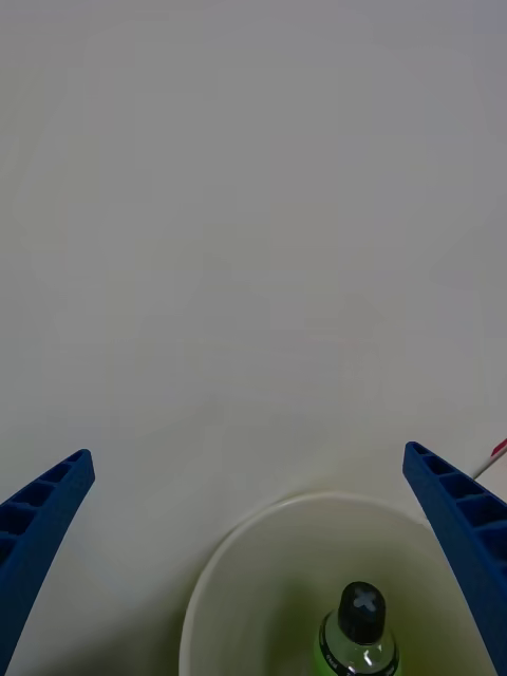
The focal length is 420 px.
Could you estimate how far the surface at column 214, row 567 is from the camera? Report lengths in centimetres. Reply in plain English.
The surface at column 214, row 567 sits 29.8 centimetres from the camera.
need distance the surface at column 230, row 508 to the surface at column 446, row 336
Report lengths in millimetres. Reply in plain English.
Between the surface at column 230, row 508 and the surface at column 446, row 336, the distance is 261 millimetres.
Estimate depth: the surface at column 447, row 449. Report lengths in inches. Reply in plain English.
The z-distance from the camera to the surface at column 447, row 449 is 19.1 inches.
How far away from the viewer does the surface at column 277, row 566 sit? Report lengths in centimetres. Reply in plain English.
The range from the camera to the surface at column 277, row 566 is 34.0 centimetres.
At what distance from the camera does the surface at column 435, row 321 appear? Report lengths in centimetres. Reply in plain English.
Measured from the camera, the surface at column 435, row 321 is 38.9 centimetres away.
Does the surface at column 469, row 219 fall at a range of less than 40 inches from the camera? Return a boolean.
True
